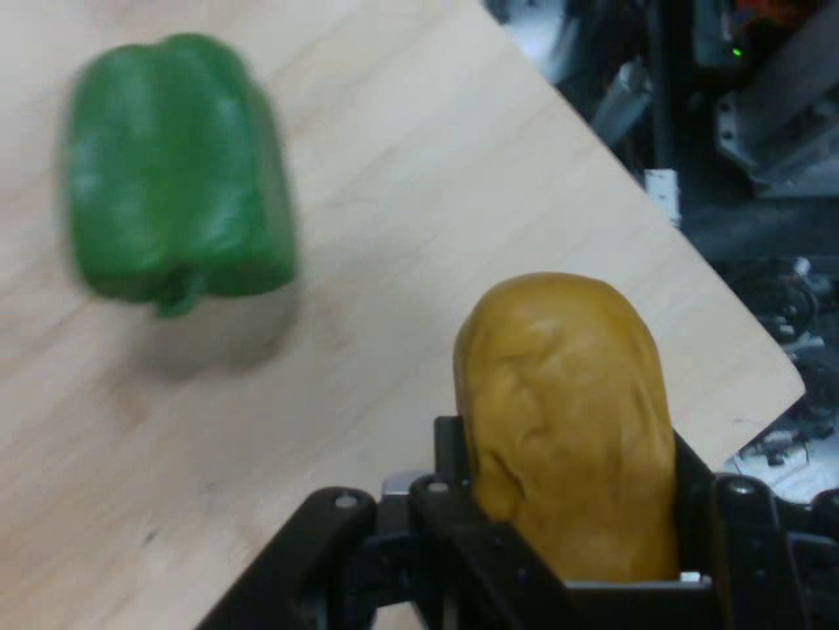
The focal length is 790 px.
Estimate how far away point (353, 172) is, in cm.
29.1
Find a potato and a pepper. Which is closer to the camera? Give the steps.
Potato: pixel (566, 420), depth ≈ 15.2 cm
Pepper: pixel (177, 172), depth ≈ 22.8 cm
Compare the depths: 15.2 < 22.8
Closer to the camera: potato
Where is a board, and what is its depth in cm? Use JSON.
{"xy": [392, 261], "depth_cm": 28.9}
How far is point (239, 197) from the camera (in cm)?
22.9
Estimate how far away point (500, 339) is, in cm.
16.3
